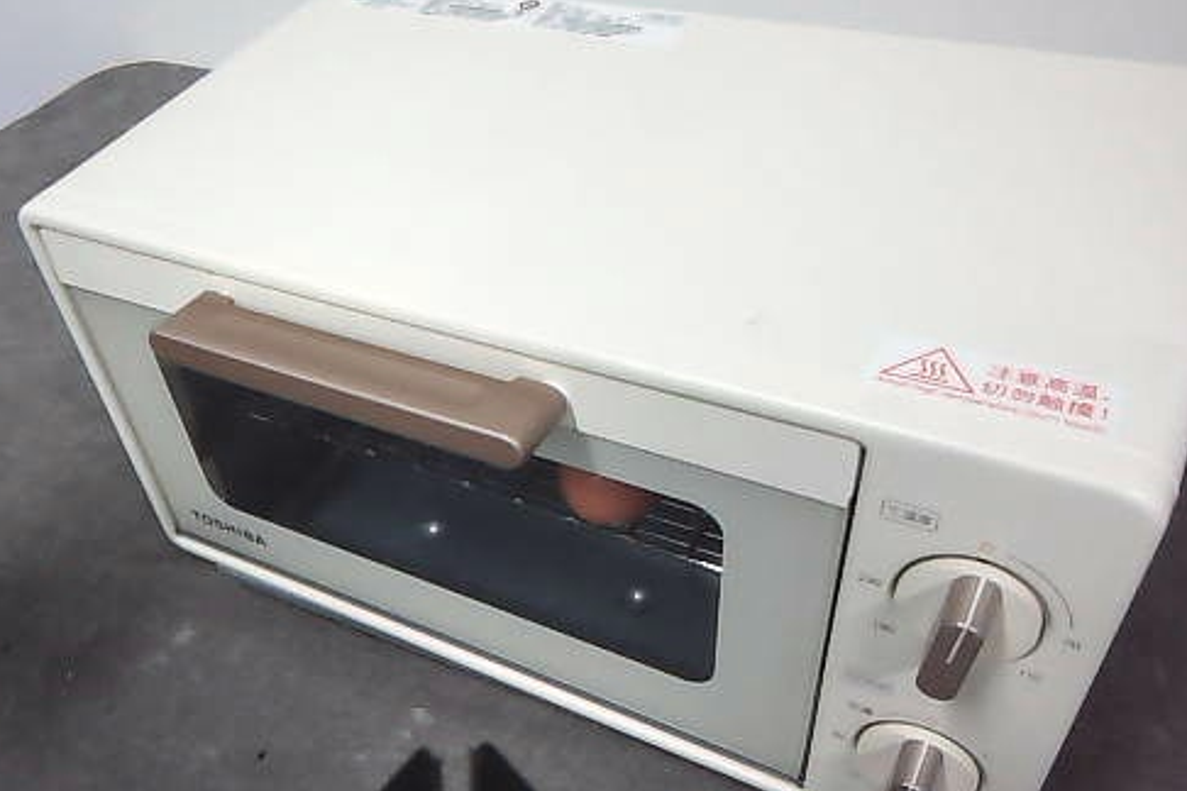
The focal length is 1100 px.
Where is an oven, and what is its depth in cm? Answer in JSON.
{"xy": [626, 301], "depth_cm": 30.9}
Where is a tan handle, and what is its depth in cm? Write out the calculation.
Position in the image: (357, 382)
Edges: (347, 418), (367, 343)
Span in pixels = sqrt((367 - 347)^2 + (418 - 343)^2) = 78 px
Actual span ≈ 2.5 cm
Depth = focal length * actual span / span in pixels = 1100 * 2.5 / 78 = 35.3 cm
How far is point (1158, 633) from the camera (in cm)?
44.7
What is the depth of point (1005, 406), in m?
0.261
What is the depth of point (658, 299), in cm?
30.8
